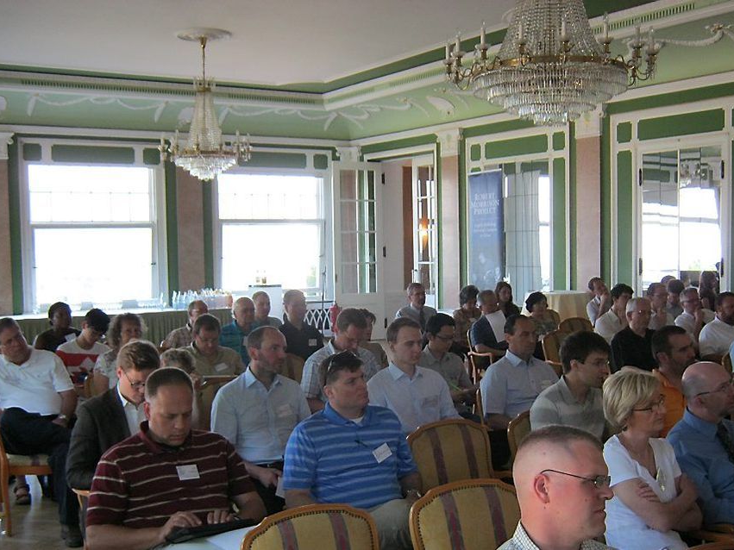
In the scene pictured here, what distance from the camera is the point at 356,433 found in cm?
332

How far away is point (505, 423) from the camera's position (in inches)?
179

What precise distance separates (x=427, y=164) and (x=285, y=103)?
255 centimetres

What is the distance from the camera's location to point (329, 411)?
10.9ft

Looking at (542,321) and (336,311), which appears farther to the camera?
(336,311)

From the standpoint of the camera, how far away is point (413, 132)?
12.7m

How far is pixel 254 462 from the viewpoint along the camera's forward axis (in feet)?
13.4

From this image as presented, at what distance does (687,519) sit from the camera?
3003mm

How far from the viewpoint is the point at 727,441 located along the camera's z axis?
3.23 m

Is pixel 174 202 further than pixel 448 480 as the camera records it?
Yes

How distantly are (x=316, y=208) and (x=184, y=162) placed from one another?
536cm

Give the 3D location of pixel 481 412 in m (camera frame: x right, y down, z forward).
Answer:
(0.67, 0.81, 4.74)

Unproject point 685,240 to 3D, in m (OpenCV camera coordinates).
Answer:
(3.58, -0.38, 9.04)

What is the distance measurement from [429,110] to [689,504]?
931cm

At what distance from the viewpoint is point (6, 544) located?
456 cm

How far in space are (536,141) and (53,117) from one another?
6.67 metres

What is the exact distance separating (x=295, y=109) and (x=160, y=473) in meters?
10.0

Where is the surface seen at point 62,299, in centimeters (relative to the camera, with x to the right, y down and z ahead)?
(-444, 36, 1188)

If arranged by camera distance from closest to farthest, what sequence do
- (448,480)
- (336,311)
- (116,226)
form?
1. (448,480)
2. (336,311)
3. (116,226)

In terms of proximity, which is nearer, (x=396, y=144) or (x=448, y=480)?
(x=448, y=480)

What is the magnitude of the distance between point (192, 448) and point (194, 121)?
653 cm

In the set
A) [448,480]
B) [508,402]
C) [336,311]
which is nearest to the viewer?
[448,480]

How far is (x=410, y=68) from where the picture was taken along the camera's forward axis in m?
10.00
